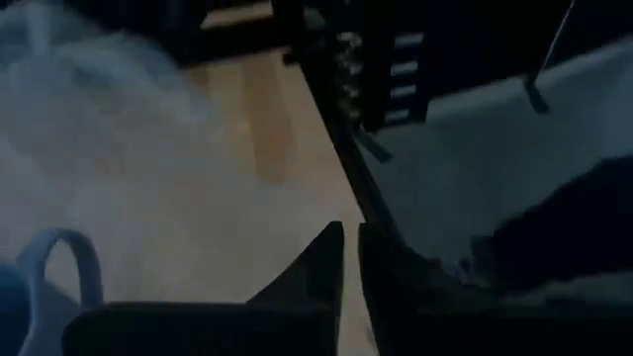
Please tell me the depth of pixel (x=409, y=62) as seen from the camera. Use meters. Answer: 0.509 meters
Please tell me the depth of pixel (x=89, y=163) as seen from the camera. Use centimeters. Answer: 32.9 centimeters
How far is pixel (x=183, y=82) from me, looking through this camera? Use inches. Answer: 16.8 inches
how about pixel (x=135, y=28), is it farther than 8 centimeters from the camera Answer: yes
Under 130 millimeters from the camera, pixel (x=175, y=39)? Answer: no
